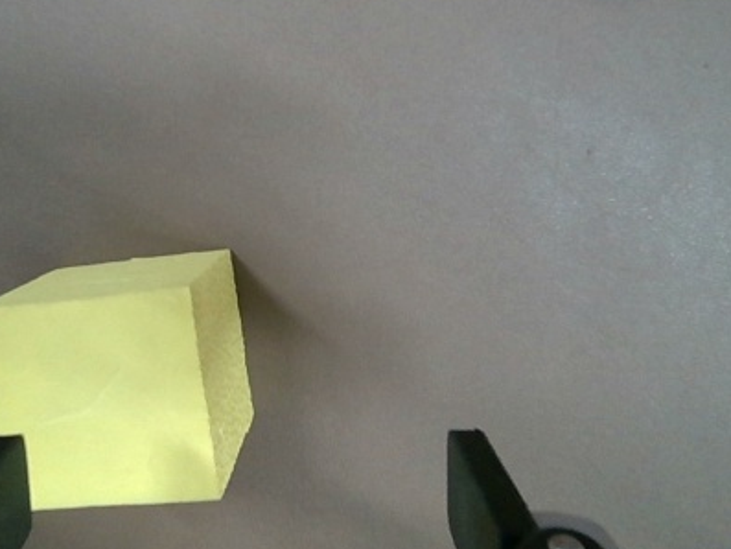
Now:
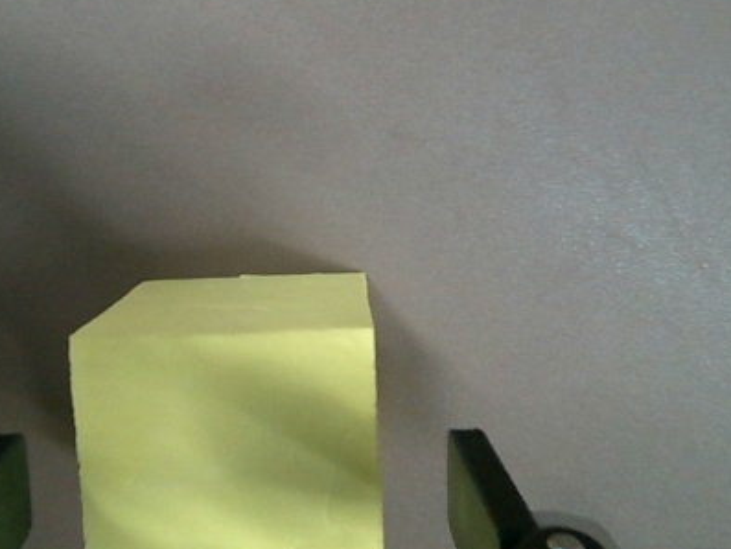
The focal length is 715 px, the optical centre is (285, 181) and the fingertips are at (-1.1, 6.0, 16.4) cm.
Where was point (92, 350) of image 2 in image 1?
out of view
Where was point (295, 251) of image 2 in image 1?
[174, 236]
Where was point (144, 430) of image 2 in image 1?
[31, 376]
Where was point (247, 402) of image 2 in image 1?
[104, 350]
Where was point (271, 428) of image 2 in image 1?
[123, 368]
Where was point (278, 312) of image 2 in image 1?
[135, 281]
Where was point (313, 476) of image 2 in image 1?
[158, 403]
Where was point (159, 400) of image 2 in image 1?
[40, 353]
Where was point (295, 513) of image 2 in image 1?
[147, 432]
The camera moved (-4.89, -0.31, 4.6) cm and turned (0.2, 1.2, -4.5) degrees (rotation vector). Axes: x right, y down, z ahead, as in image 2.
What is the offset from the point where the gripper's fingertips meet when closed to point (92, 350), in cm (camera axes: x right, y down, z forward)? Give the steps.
In image 1: out of view, so can't triangulate
Estimated depth ≈ 14.9 cm
Right of the camera = (x - centre x) * depth / focal length = (92 - 285) * 14.9 / 715 = -4.0 cm
Down from the camera = (y - centre y) * depth / focal length = (350 - 181) * 14.9 / 715 = 3.5 cm
Offset = (right, down, depth) - fingertips = (-4.0, 3.5, 14.9) - (-1.1, 6.0, 16.4) = (-2.9, -2.5, -1.5) cm
Between the fingers? no
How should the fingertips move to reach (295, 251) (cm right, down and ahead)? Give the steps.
In image 1: (174, 236)
Lens distortion: small
With the camera's turn undone = (174, 236) rotated by (-0.2, -1.2, 4.5) degrees = (155, 229)
Shift in x = 155 - 295 = -140 px
Pixels from centre = 155 - 285 = -130 px
Depth = (focal length * move right - pixels from centre * move ahead) / shift = (715 * (-4.89) - (-130) * 4.6) / (-140) = (-3496.35 - (-598)) / (-140) = -2898.35 / (-140) = 20.7 cm
Right of the camera = (x - centre x) * depth / focal length = (295 - 285) * 20.7 / 715 = 0.3 cm
Down from the camera = (y - centre y) * depth / focal length = (251 - 181) * 20.7 / 715 = 2.0 cm
Offset = (right, down, depth) - fingertips = (0.3, 2.0, 20.7) - (-1.1, 6.0, 16.4) = (1.4, -4.0, 4.3) cm
Between the fingers? no
